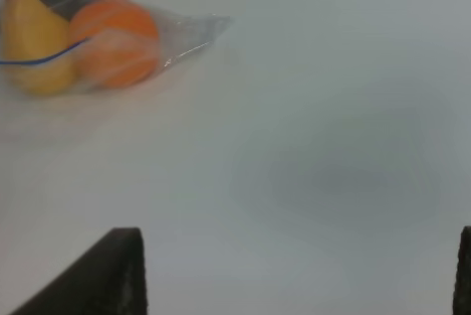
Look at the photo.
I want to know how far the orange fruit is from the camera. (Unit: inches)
20.2

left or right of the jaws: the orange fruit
left

